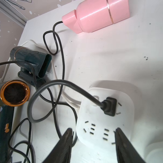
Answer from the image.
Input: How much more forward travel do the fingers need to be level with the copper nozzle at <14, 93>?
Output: 17.4 centimeters
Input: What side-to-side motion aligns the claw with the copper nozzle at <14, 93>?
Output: left by 24.8 centimeters
